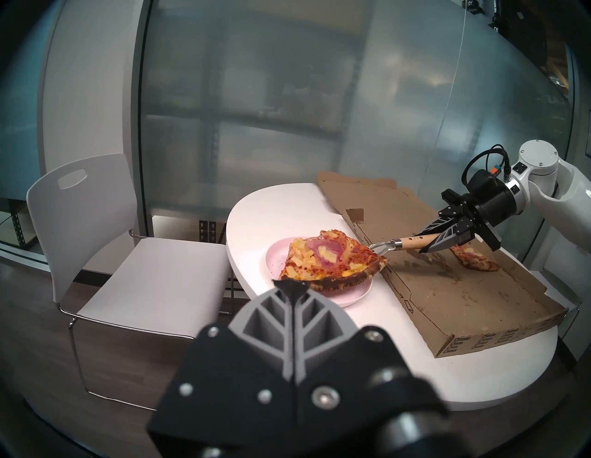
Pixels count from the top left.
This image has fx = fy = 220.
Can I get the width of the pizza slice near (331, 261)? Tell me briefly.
roughly 0.142 m
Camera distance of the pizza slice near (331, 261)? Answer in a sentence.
I'd estimate 0.355 m.
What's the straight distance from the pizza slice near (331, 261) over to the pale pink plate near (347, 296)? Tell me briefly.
Around 0.060 m.
